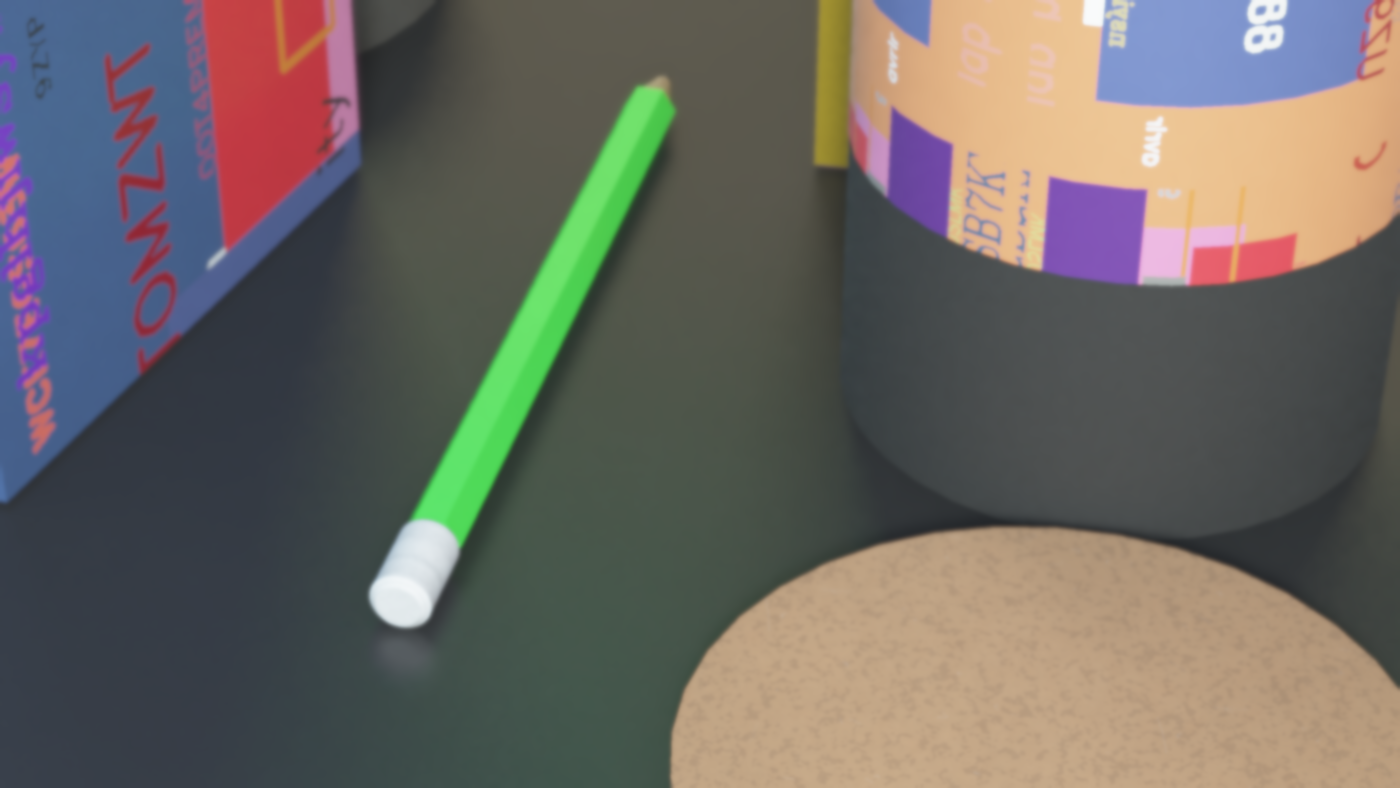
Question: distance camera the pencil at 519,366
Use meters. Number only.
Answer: 0.441

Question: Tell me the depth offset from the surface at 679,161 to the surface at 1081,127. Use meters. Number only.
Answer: -0.113

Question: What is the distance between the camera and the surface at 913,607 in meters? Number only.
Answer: 0.403

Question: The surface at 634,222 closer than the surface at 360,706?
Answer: No

